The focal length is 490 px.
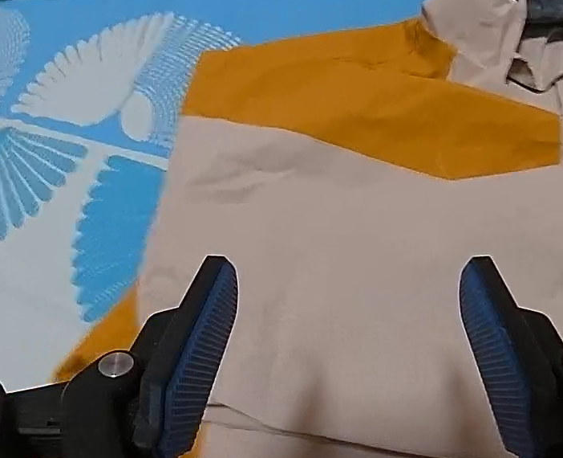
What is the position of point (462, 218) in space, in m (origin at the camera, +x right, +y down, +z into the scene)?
(0.107, -0.005, 0.281)

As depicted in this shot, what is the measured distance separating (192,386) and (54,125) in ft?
1.236

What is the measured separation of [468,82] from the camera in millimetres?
311

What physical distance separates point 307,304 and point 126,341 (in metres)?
0.105

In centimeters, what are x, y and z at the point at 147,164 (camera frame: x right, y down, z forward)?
(-10.1, -4.6, 36.2)

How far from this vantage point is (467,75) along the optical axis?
0.312 metres

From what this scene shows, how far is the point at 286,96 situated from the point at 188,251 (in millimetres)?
122

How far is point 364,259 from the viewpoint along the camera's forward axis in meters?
0.279

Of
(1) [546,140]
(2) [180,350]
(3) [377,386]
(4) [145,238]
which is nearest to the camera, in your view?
(2) [180,350]

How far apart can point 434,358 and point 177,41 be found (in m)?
0.352

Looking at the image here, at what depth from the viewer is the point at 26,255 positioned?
337 mm

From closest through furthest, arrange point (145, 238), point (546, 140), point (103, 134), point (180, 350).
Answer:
point (180, 350)
point (546, 140)
point (145, 238)
point (103, 134)

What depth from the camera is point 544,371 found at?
77mm

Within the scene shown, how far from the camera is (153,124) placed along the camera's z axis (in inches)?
15.02

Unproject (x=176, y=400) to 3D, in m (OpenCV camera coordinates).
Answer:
(-0.019, 0.031, 0.084)

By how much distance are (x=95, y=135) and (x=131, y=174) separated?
6.0 cm

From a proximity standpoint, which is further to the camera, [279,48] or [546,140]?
[279,48]

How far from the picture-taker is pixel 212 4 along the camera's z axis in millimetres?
453

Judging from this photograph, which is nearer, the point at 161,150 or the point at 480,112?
the point at 480,112

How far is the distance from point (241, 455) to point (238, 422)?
18mm

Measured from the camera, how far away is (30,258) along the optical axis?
33.6 cm

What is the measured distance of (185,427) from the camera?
8.8 cm

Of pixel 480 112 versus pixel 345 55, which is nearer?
pixel 480 112
